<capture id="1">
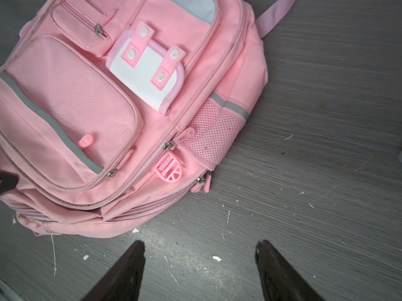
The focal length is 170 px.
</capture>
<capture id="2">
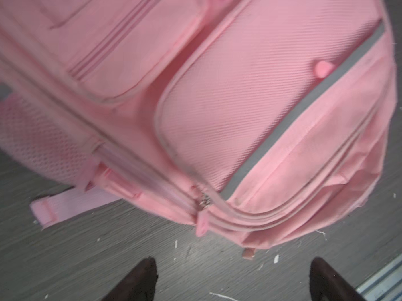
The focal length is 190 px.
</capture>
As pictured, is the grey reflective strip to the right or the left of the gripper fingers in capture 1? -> left
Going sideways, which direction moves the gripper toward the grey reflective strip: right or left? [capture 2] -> right
